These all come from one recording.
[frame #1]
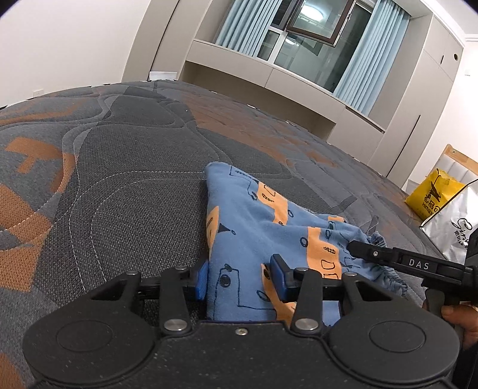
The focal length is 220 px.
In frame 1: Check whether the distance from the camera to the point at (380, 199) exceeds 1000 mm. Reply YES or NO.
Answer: NO
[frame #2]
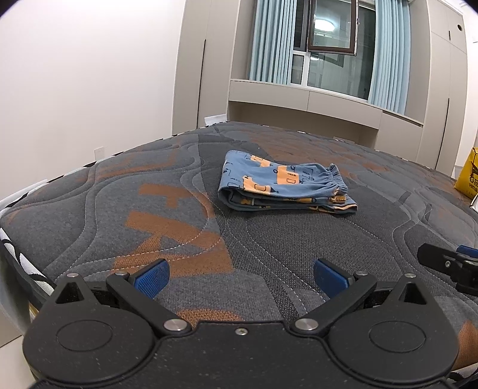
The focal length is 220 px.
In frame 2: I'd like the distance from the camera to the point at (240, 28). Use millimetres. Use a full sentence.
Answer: Relative to the camera, the point at (240, 28) sits at a depth of 1654 mm.
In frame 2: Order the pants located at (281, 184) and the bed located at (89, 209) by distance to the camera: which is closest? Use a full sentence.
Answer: Comparing the pants located at (281, 184) with the bed located at (89, 209), the nearer to the camera is the bed.
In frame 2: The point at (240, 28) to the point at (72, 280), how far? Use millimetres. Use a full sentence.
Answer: The 3D distance between the point at (240, 28) and the point at (72, 280) comes to 2346 mm.
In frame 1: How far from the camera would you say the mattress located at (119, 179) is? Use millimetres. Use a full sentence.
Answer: Looking through the camera, the mattress located at (119, 179) is about 223 mm away.
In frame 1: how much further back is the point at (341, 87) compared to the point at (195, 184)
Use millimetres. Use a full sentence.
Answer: The depth of the point at (341, 87) exceeds that of the point at (195, 184) by 1668 mm.
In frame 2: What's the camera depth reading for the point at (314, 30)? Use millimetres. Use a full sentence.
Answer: Measured from the camera, the point at (314, 30) is 1917 mm away.
